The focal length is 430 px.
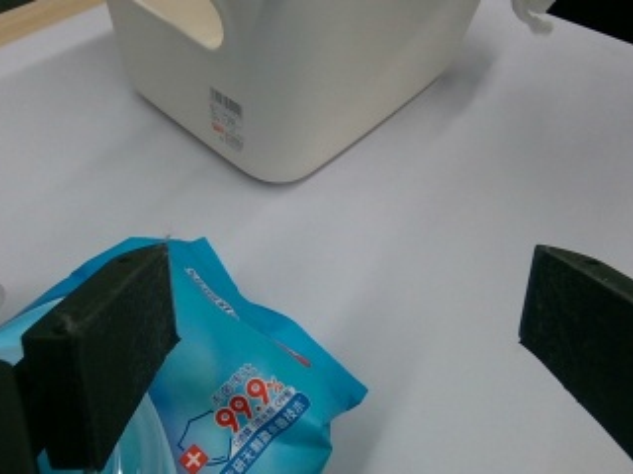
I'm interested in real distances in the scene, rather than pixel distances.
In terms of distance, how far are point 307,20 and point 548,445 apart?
0.233 metres

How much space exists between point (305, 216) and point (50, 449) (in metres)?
0.219

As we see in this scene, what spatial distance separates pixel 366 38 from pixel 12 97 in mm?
253

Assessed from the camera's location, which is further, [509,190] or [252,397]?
[509,190]

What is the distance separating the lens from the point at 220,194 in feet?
0.905

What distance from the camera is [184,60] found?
0.243 metres

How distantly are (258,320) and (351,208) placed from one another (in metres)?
0.118

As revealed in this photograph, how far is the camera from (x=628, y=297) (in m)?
0.072

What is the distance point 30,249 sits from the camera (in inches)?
9.19

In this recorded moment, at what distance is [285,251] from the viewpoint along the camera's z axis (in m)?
0.257

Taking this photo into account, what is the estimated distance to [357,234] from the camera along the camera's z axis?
27.3 cm

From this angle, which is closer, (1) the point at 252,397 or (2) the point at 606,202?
(1) the point at 252,397

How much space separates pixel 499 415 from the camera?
0.218m

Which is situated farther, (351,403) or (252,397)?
(351,403)

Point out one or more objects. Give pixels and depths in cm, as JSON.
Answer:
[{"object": "pack", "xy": [236, 386], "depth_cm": 14.4}, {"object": "white box", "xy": [307, 89], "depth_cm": 21.9}]

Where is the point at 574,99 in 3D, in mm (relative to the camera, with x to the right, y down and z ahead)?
(242, -129, 403)

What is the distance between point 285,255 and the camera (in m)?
0.256

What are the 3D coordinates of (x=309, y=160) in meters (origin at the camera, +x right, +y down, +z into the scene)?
(-0.004, -0.048, 0.274)
